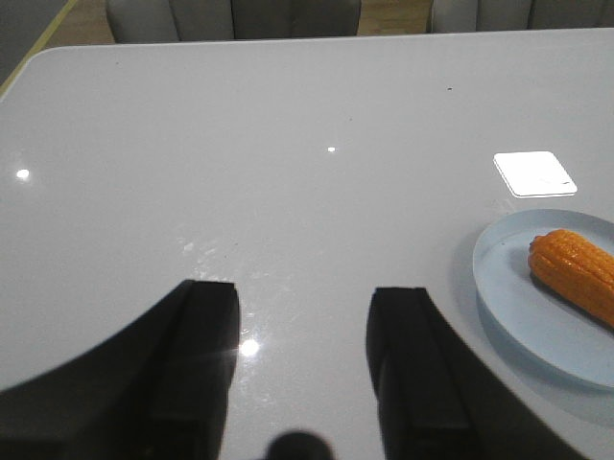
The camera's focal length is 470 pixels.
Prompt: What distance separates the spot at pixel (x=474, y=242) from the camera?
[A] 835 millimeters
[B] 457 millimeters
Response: [B] 457 millimeters

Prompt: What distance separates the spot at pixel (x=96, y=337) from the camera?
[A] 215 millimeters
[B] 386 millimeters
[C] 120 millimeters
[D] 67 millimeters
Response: [B] 386 millimeters

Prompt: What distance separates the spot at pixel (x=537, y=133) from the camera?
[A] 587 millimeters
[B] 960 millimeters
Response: [A] 587 millimeters

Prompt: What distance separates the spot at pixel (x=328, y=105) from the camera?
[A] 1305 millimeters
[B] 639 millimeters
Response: [B] 639 millimeters

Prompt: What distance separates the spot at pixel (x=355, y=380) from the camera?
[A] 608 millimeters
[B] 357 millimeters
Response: [B] 357 millimeters

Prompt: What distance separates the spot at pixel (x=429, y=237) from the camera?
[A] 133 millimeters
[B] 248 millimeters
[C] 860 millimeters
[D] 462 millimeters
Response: [D] 462 millimeters

